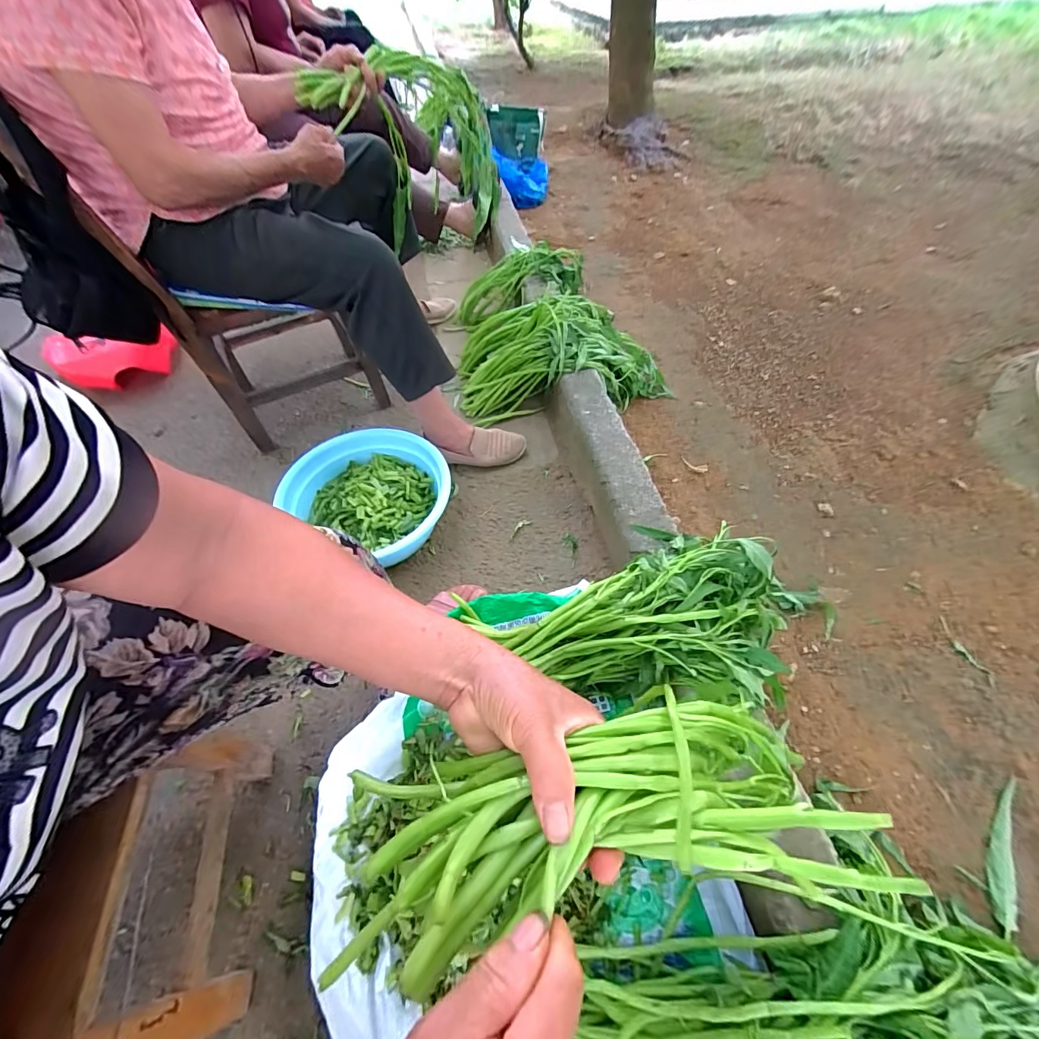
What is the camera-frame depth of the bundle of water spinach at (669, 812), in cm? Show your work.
Opposite edges: (317, 989), (981, 949)
Real size across the line of sight ≈ 36.0 cm
Apparent size = √((981 - 317)² + (989 - 949)²) = 665 px
Focal length ≈ 440 px
Depth = focal length × real size / apparent size = 440 × 36.0 / 665 = 23.8 cm
